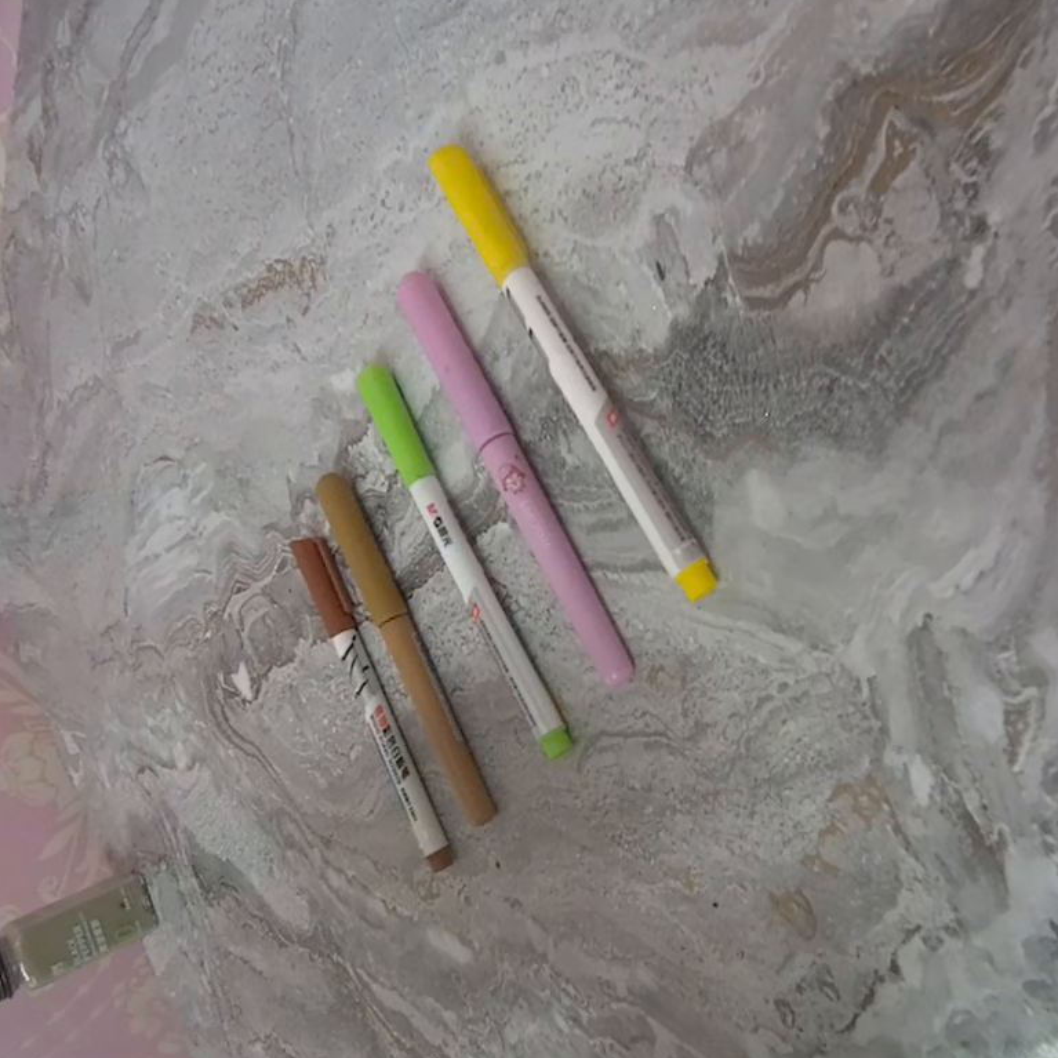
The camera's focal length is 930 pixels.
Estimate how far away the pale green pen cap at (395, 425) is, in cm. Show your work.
True size ~ 4.2 cm
Endpoints: (367, 365), (421, 478)
Size in pixels = sqrt((421 - 367)**2 + (478 - 365)**2) = 125 px
Depth = focal length * true size / size in pixels = 930 * 4.2 / 125 = 31.2 cm
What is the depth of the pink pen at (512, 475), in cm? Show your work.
True size ~ 13.8 cm
Endpoints: (408, 275), (621, 685)
Size in pixels = sqrt((621 - 408)**2 + (685 - 275)**2) = 462 px
Depth = focal length * true size / size in pixels = 930 * 13.8 / 462 = 27.8 cm
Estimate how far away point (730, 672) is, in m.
0.257
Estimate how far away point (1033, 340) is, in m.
0.183
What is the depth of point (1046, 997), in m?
0.217
